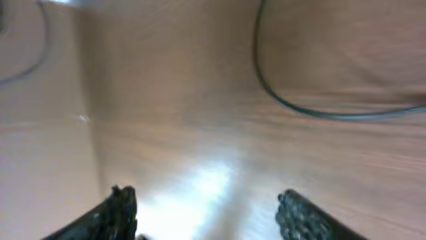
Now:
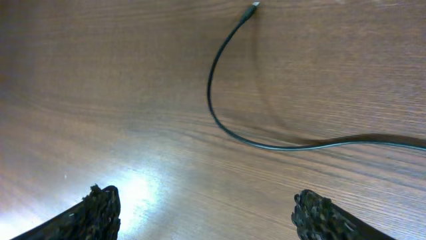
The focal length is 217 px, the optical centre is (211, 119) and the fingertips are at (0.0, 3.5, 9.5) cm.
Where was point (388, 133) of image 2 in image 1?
out of view
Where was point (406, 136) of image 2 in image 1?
out of view
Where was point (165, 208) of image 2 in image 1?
[233, 202]
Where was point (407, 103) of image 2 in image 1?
out of view
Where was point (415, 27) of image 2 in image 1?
out of view
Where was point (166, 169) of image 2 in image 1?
[231, 161]
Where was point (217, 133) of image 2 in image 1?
[281, 110]
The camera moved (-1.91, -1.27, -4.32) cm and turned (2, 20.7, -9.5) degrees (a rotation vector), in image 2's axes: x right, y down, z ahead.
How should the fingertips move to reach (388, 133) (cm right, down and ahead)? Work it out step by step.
Same point in image 1: out of view, so can't triangulate
Estimated depth ≈ 19.7 cm
Right of the camera ≈ 16.3 cm
Down from the camera ≈ 1.3 cm
Offset = (right, down, depth) - fingertips = (16.3, 1.3, 19.7) - (0.0, 3.5, 9.5) = (16.3, -2.2, 10.2) cm
Would the fingertips close on that exact spot? no
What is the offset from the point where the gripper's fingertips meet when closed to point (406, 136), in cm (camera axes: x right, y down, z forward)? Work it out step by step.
Same point in image 1: out of view, so can't triangulate
Estimated depth ≈ 19.1 cm
Right of the camera ≈ 17.4 cm
Down from the camera ≈ 1.5 cm
Offset = (right, down, depth) - fingertips = (17.4, 1.5, 19.1) - (0.0, 3.5, 9.5) = (17.4, -2.0, 9.6) cm
Would the fingertips close on that exact spot? no
